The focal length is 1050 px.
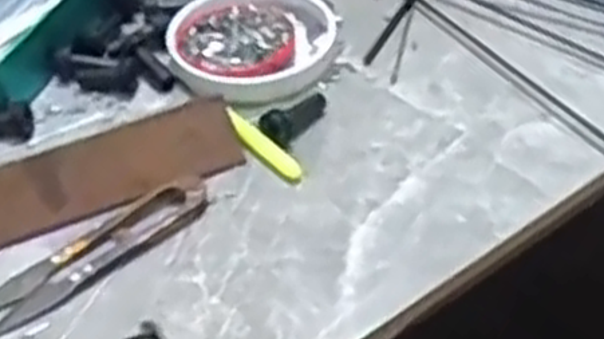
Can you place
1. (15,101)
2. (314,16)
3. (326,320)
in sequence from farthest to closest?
(314,16) → (15,101) → (326,320)

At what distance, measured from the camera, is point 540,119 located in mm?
523

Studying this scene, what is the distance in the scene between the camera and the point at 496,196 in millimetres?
487

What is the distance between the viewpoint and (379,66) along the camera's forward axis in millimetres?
566

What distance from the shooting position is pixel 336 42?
0.57m

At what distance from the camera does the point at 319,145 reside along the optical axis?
51.9cm

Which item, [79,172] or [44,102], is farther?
[44,102]

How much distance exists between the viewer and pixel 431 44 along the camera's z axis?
57.7 centimetres

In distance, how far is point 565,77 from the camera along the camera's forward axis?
54.6cm

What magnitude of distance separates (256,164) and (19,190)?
0.11m

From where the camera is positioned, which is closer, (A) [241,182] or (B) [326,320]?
(B) [326,320]

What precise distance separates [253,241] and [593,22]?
23.5 cm

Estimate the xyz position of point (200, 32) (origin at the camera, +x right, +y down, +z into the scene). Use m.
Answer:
(-0.057, -0.076, 0.582)

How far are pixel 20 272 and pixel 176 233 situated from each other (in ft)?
0.23

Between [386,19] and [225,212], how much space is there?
0.562 ft

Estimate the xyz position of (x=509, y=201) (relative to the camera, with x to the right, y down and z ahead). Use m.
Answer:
(0.094, 0.015, 0.483)

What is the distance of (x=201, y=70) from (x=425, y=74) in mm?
118

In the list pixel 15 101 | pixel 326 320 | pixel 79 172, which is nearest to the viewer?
pixel 326 320

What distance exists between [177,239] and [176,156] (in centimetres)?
4.8

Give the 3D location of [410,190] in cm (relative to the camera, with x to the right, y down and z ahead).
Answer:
(5.0, 1.0, 49.0)

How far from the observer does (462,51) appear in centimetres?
56.7

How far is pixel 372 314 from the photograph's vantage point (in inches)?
17.32
